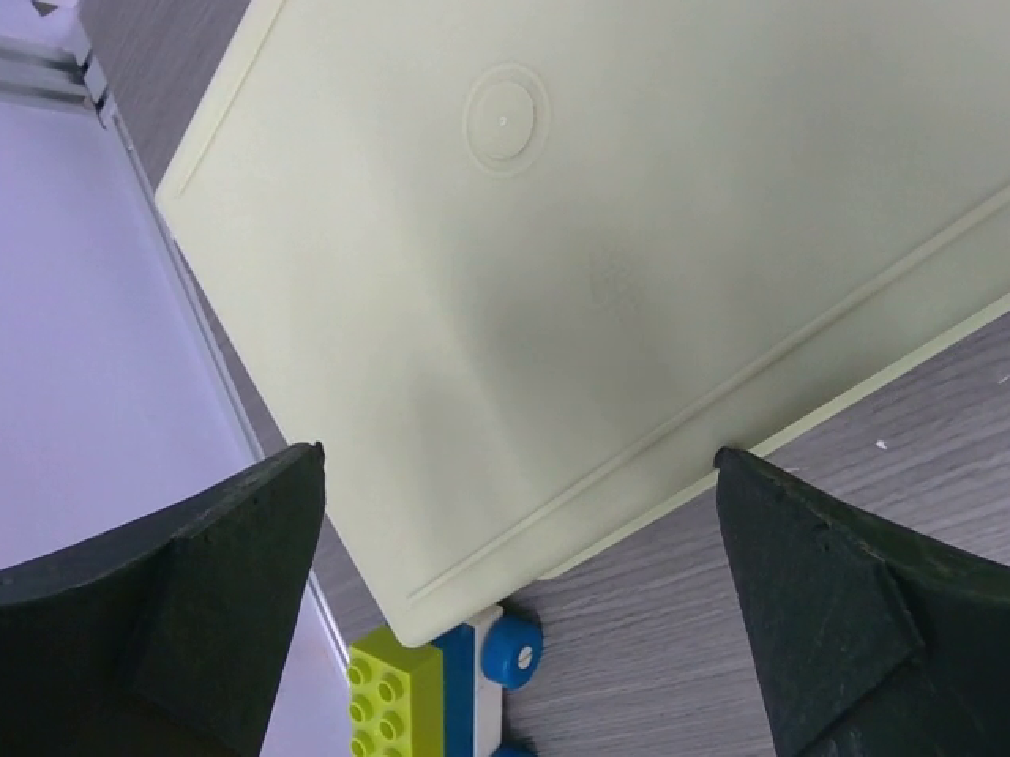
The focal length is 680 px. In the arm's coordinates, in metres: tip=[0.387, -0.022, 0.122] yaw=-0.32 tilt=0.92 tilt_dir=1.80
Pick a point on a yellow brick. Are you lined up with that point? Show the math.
Yellow brick: pixel (395, 674)
Spot straight below the gripper: (577, 444)
Offset right in the image ≈ -0.085 m
Offset up in the image ≈ -0.099 m
Image right, in the arm's axes = (cos(yaw), sin(yaw)) = (cos(-0.32), sin(-0.32)) = (0.949, -0.315)
Image up, in the arm's axes = (-sin(yaw), cos(yaw)) = (0.315, 0.949)
Move = offset right · image right + offset up · image up = -0.085 · (0.949, -0.315) + (-0.099) · (0.315, 0.949) = (-0.112, -0.067) m
Goal = tip + move = (0.387, -0.022) + (-0.112, -0.067) = (0.275, -0.089) m
Distance to move = √((-0.112)² + (-0.067)²) = 0.131 m
Lined up (within 0.02 m)? 0.131 ≥ 0.02, so no
